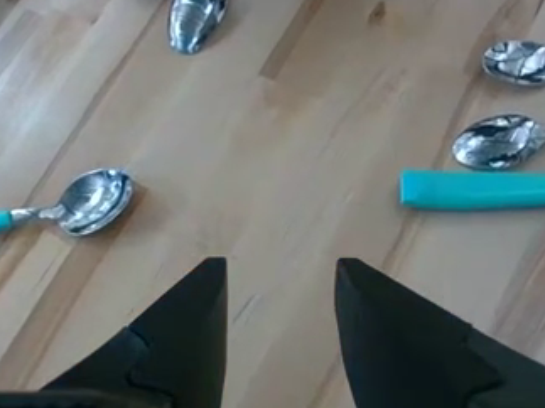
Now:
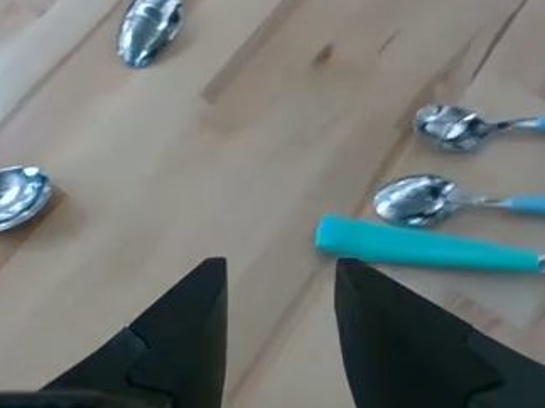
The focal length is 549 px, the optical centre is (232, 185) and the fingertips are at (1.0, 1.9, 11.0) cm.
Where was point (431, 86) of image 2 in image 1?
[494, 25]
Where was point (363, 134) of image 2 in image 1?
[431, 84]
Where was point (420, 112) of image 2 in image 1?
[489, 52]
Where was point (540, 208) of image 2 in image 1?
out of view
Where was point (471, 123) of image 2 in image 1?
[544, 55]
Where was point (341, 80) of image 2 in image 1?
[400, 34]
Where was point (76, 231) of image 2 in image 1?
[161, 224]
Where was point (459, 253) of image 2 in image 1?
out of view
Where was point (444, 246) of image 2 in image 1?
[534, 185]
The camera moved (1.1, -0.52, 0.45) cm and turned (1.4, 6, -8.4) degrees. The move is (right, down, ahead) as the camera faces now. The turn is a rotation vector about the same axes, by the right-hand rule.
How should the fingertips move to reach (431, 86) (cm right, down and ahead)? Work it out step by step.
Match in image 1: (494, 25)
Lens distortion: small, but the shift is too small to rely on once the turn is undone
Estimated depth ≈ 32.8 cm
Right of the camera = (x − centre x) × depth ÷ focal length = (431 − 232) × 32.8 ÷ 549 = 11.9 cm
Down from the camera = (y − centre y) × depth ÷ focal length = (86 − 185) × 32.8 ÷ 549 = -5.9 cm
From the fingertips = (right, down, depth) − fingertips = (11.9, -5.9, 32.8) − (1.0, 1.9, 11.0) = (10.9, -7.8, 21.8) cm
Between the fingers? no
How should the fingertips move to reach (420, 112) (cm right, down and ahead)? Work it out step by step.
Match in image 1: (489, 52)
Lens distortion: small, but the shift is too small to rely on once the turn is undone
Estimated depth ≈ 31.2 cm
Right of the camera = (x − centre x) × depth ÷ focal length = (420 − 232) × 31.2 ÷ 549 = 10.7 cm
Down from the camera = (y − centre y) × depth ÷ focal length = (112 − 185) × 31.2 ÷ 549 = -4.1 cm
From the fingertips = (right, down, depth) − fingertips = (10.7, -4.1, 31.2) − (1.0, 1.9, 11.0) = (9.7, -6.0, 20.2) cm
Between the fingers? no
